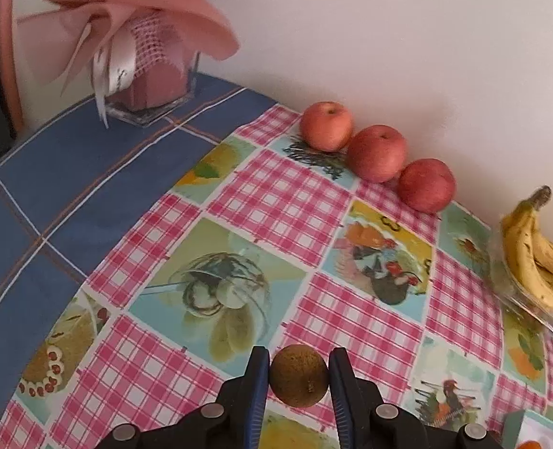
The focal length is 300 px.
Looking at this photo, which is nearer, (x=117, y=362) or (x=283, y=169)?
(x=117, y=362)

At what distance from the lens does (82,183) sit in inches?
10.25

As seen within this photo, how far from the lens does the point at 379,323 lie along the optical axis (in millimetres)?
230

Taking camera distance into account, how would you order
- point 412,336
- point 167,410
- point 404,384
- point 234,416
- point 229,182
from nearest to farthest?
point 234,416 → point 167,410 → point 404,384 → point 412,336 → point 229,182

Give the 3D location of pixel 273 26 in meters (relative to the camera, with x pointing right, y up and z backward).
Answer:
(-0.010, 0.290, -0.356)

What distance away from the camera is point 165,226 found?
24.7 centimetres

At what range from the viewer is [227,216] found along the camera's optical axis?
265 millimetres

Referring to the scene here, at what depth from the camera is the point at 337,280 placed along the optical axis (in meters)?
0.25

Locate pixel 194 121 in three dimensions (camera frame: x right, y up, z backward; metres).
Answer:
(-0.105, 0.136, -0.355)

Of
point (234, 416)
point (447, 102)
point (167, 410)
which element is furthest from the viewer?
point (447, 102)

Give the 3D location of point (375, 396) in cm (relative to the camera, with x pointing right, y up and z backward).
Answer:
(3.1, -5.2, -7.6)

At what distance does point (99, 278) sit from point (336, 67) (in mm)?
372

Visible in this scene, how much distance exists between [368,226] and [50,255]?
310mm

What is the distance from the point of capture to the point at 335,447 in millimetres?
160

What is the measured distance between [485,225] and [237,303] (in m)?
0.38

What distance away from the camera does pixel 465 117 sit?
1.020 feet

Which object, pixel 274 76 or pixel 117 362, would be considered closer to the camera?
pixel 117 362

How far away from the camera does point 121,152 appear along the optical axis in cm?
29.8

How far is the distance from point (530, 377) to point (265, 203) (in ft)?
1.21

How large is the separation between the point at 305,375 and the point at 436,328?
201 millimetres

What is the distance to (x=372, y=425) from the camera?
62 millimetres

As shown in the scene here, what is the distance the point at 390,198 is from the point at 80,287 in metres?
0.34

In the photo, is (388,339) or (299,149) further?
(299,149)
